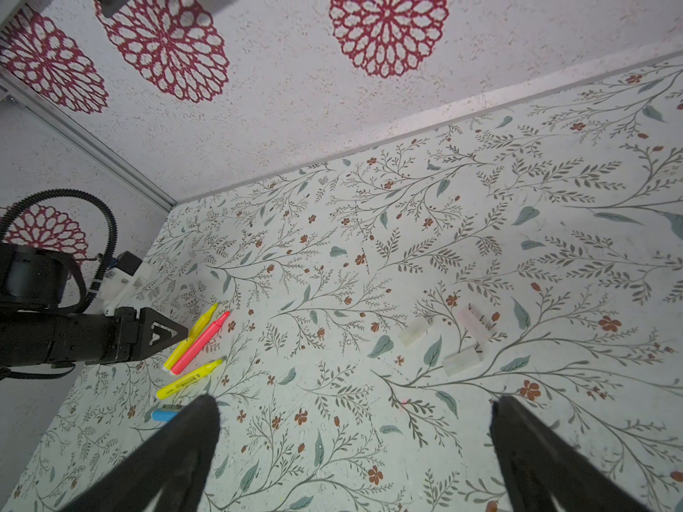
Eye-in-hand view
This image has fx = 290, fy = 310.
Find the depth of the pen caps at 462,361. 27.8 centimetres
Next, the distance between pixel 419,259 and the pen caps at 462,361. 13.2 centimetres
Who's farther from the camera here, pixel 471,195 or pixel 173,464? pixel 471,195
